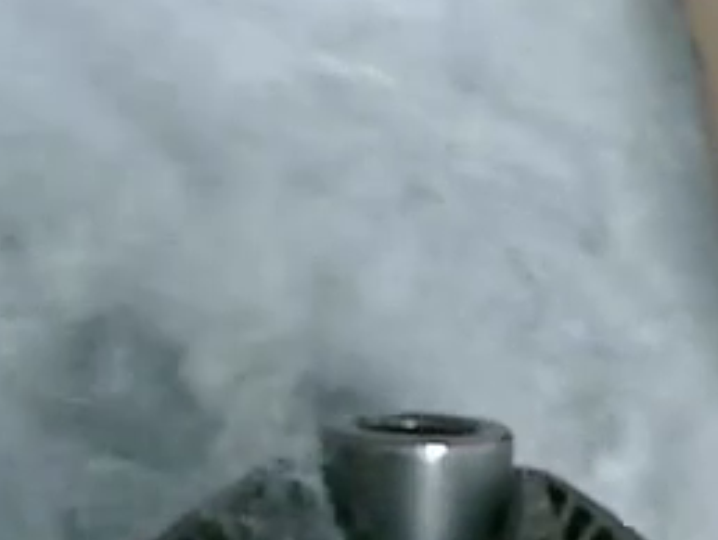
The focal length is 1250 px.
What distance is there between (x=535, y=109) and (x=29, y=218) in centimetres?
8.6

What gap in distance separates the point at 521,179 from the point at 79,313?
7.5 cm

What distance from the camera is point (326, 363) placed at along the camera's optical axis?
193 mm

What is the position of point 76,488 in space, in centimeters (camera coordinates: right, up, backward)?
(-3.9, -3.1, -18.2)

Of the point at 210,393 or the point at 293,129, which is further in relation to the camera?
the point at 293,129

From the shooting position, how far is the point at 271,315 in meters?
0.197

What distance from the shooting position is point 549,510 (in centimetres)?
11.9

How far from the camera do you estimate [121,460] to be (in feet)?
0.604

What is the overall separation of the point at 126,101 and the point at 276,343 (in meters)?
0.053

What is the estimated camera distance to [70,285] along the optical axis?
199 mm

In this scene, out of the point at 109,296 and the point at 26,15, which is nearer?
the point at 109,296

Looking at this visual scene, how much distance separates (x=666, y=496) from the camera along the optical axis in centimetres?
18.1

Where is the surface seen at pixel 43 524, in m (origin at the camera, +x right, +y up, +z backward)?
(-0.043, -0.035, -0.179)

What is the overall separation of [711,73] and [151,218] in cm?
10.0

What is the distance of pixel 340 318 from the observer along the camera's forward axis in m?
0.197

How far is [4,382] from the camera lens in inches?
7.50

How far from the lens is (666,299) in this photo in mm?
199

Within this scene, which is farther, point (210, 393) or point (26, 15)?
point (26, 15)

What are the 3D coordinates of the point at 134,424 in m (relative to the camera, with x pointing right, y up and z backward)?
(-0.032, -0.022, -0.187)

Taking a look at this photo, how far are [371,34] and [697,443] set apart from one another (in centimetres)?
9.3
